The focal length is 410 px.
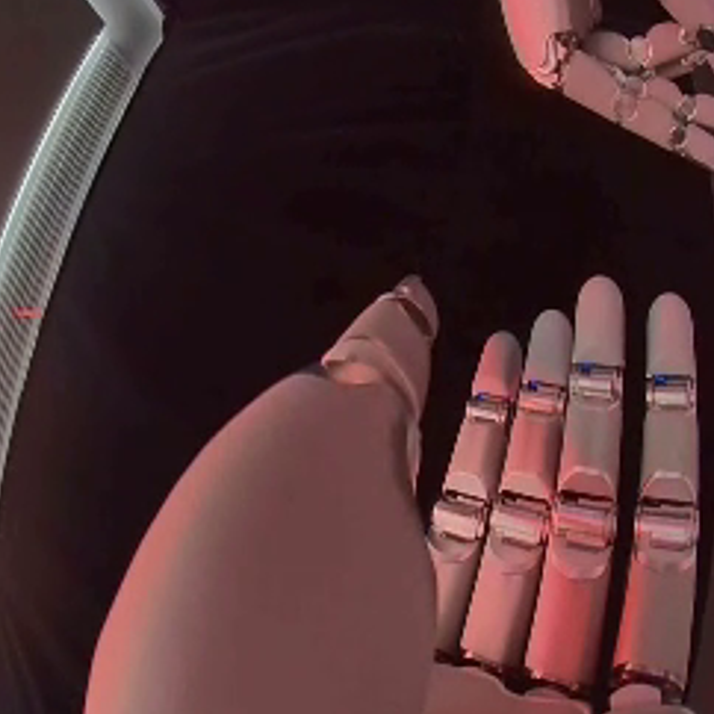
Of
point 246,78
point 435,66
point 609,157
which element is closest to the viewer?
point 609,157

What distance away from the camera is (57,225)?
1.07 m

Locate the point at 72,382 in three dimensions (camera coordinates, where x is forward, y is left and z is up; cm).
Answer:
(94.9, 77.7, -3.2)

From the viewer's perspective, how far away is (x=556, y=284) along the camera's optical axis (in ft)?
2.06

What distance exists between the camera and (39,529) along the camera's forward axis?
0.86 metres

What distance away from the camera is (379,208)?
77.4cm

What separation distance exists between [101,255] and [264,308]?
2.086 ft

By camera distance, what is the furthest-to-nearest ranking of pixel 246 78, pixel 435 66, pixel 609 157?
pixel 246 78 → pixel 435 66 → pixel 609 157

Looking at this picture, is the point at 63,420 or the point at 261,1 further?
the point at 261,1

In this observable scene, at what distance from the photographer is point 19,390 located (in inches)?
39.35

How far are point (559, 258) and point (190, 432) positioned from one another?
0.75m

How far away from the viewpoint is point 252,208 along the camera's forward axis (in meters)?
0.88

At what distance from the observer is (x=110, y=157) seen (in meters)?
1.19

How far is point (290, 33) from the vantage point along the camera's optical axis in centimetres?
104.2

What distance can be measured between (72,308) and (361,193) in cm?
89.0

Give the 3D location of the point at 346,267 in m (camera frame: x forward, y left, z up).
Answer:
(0.760, 0.020, 0.136)

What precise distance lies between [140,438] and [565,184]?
96.3 cm

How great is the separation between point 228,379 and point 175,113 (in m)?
0.79

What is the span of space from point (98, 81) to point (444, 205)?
1248 millimetres

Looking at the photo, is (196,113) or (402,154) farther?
(196,113)

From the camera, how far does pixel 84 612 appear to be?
74.8 centimetres

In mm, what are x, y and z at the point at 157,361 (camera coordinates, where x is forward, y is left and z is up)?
(857, 451, 1)

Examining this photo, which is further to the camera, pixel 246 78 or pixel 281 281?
pixel 246 78
